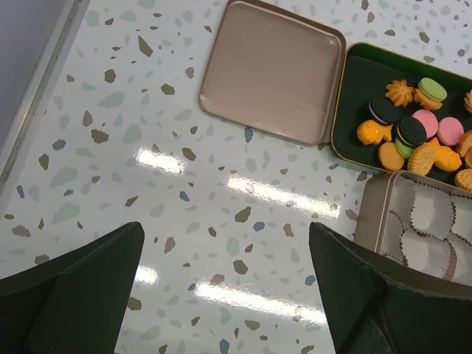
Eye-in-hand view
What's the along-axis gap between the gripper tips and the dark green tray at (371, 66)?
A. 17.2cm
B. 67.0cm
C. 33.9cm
C.
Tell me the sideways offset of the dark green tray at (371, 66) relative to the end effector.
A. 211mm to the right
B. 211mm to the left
A.
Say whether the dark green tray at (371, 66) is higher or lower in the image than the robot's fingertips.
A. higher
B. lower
A.
